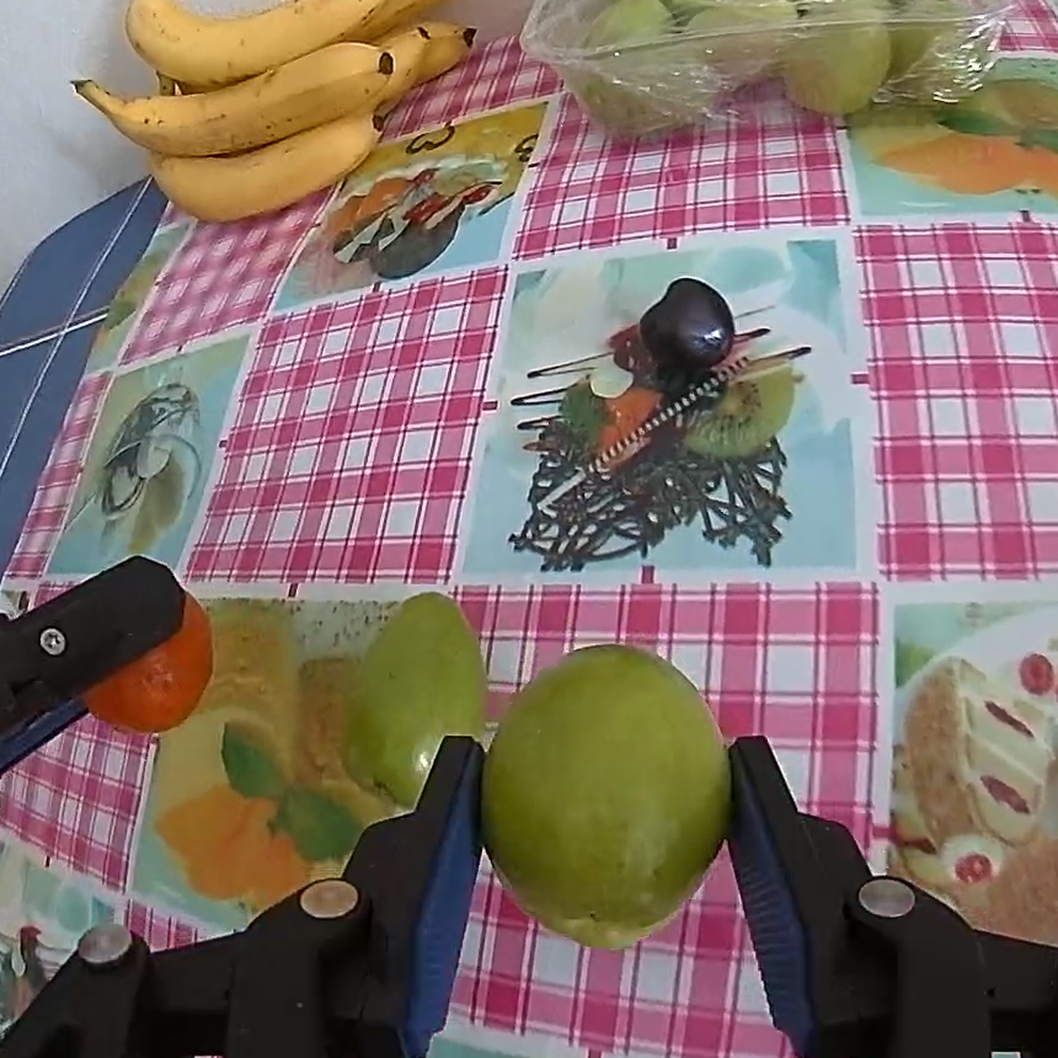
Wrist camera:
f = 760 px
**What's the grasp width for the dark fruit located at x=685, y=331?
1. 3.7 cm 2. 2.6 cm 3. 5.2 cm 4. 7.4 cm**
2. 2.6 cm

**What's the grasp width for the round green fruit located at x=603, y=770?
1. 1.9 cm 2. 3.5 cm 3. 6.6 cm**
2. 3.5 cm

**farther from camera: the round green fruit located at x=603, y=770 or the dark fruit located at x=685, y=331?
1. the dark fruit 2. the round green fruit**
1. the dark fruit

